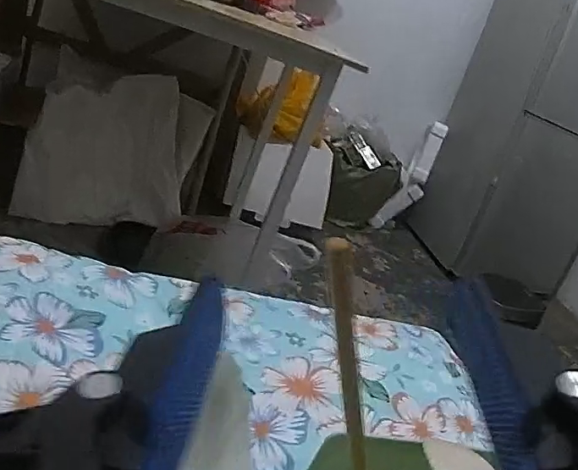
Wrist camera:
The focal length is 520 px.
Q1. How far is the spot at pixel [204, 161] from where the picture was taken?
A1. Roughly 1.67 m from the viewpoint.

Q2. Please compute the straight-line distance between the spot at pixel [204, 161] and the spot at pixel [162, 58].
A2. Roughly 0.44 m.

Q3. Depth of the spot at pixel [204, 202] from the viewer?
A3. It's 1.80 m away.

Q4. what depth is the spot at pixel [346, 177] at
A4. Roughly 2.01 m from the viewpoint.

